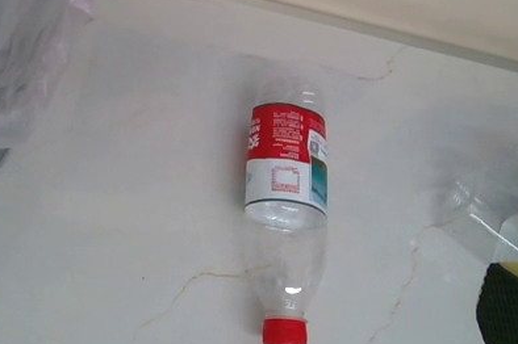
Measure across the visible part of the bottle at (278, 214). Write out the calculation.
True size ≈ 6.5 cm
Endpoints: (245, 214), (326, 214)
Size in the image = 326 - 245 = 81 px
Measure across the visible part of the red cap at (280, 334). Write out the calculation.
True size ≈ 3.1 cm
Endpoints: (263, 334), (306, 334)
Size in the image = 306 - 263 = 43 px
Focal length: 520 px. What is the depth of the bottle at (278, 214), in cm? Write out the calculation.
Distance = focal length · true size / size in the image = 520 · 6.5 / 81 = 41.7 cm
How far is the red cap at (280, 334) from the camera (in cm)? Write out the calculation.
Distance = focal length · true size / size in the image = 520 · 3.1 / 43 = 37.5 cm
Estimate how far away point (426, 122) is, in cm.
57.6
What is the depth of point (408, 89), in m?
0.593
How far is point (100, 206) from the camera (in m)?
0.399
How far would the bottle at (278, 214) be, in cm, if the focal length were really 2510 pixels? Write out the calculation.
Distance = focal length · true size / size in the image = 2510 · 6.5 / 81 = 201.4 cm
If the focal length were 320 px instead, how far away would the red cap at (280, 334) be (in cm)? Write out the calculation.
Distance = focal length · true size / size in the image = 320 · 3.1 / 43 = 23.1 cm
